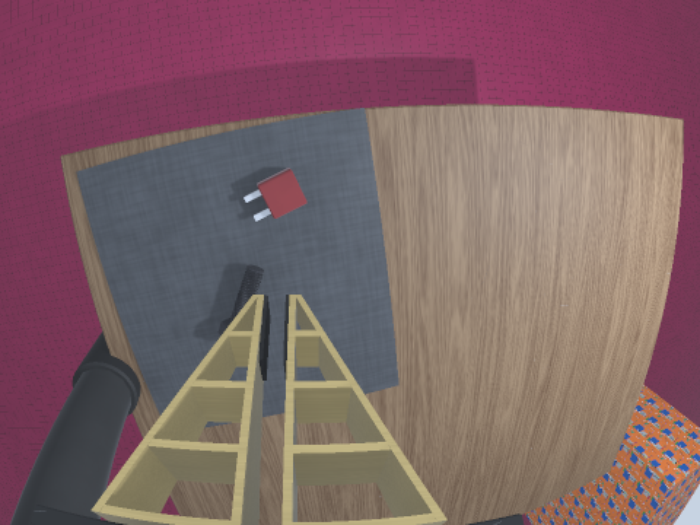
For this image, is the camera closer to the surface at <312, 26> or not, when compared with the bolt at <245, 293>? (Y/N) N
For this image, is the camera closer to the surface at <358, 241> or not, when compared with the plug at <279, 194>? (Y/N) N
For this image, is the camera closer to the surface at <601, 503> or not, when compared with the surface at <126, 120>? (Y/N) N
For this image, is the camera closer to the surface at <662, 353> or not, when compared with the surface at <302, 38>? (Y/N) N
